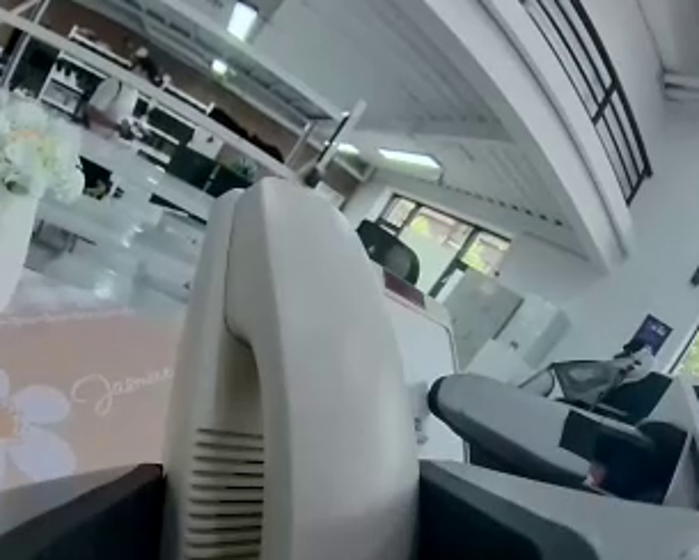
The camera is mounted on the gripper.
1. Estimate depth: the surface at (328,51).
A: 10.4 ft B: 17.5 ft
A
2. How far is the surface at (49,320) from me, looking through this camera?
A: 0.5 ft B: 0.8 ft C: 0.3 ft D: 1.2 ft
D
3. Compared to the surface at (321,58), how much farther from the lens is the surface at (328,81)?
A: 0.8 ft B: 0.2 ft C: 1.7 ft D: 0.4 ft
C
